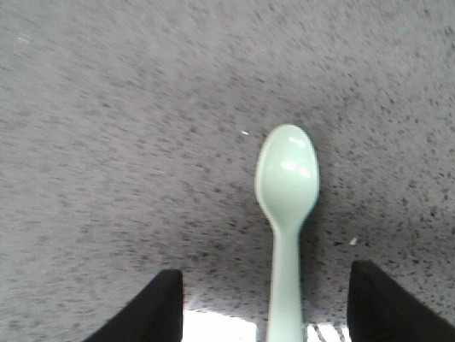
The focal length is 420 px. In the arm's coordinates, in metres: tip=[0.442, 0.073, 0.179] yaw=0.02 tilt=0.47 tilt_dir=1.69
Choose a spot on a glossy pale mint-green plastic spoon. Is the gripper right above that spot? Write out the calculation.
Glossy pale mint-green plastic spoon: pixel (287, 170)
Where the gripper would land: (268, 260)
Error right in the image ≈ 0.010 m
Error up in the image ≈ 0.049 m
Image right, in the arm's axes = (cos(yaw), sin(yaw)) = (cos(0.02), sin(0.02)) = (1.000, 0.020)
Image up, in the arm's axes = (-sin(yaw), cos(yaw)) = (-0.020, 1.000)
Move = error right · image right + error up · image up = 0.010 · (1.000, 0.020) + 0.049 · (-0.020, 1.000) = (0.009, 0.049) m
Target = tip + move = (0.442, 0.073) + (0.009, 0.049) = (0.451, 0.122) m
Length of the move = √(0.009² + 0.049²) = 0.050 m
Lined up (within 0.02 m)? 0.050 ≥ 0.02, so no
